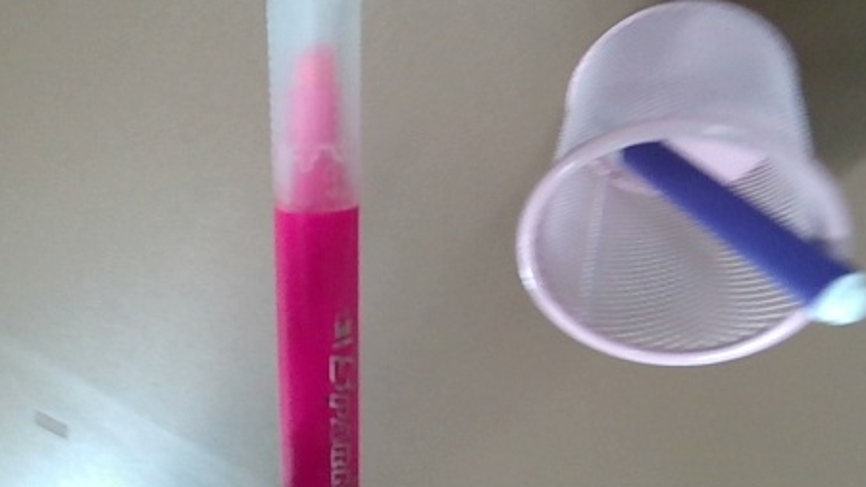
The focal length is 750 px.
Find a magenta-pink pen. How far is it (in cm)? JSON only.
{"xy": [312, 22], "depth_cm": 11.4}
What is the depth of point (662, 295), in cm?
25.0
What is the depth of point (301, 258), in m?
0.125
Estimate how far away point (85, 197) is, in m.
0.428
